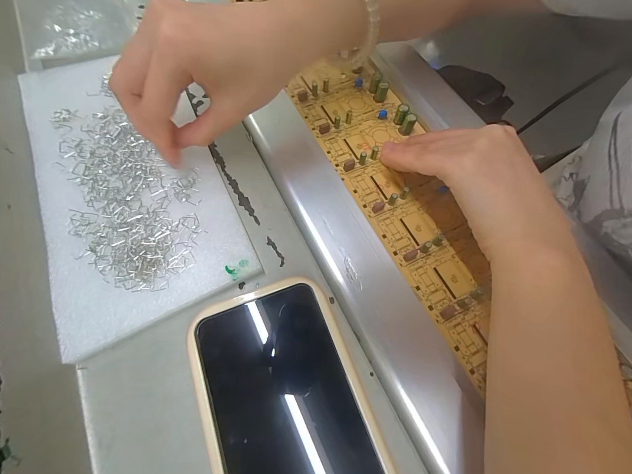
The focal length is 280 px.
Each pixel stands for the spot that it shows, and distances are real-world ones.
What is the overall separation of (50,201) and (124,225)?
0.179 feet

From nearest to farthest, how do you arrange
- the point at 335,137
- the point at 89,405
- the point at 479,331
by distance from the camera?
the point at 89,405 → the point at 479,331 → the point at 335,137

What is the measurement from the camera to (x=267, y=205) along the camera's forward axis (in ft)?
0.68

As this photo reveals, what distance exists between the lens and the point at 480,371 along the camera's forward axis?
17.6 cm

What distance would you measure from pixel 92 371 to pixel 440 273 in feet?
0.73

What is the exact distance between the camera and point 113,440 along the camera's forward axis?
0.14 meters

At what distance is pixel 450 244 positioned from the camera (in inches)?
8.25

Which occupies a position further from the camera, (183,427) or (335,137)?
(335,137)

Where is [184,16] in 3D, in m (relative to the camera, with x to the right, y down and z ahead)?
(-0.065, -0.109, 0.139)

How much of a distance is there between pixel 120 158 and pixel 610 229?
342 mm

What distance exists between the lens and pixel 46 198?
18.6cm

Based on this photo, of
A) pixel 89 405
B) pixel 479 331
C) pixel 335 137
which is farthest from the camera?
pixel 335 137

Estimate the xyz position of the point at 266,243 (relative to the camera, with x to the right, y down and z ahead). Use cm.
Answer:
(-3.4, 0.5, 19.4)

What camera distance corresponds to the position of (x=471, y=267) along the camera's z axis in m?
0.20

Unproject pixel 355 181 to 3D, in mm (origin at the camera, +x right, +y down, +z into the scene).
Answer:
(33, -45, 230)

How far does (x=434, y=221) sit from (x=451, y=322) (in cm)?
7.5

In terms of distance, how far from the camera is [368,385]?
15.8 cm

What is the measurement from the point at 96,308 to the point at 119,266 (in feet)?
0.08

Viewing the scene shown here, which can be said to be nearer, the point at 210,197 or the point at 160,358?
the point at 160,358

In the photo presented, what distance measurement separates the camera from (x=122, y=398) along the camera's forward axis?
0.15m

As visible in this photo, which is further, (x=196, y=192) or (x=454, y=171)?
(x=196, y=192)

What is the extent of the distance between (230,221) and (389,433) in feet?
0.50

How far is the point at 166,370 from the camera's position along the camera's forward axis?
16.0cm
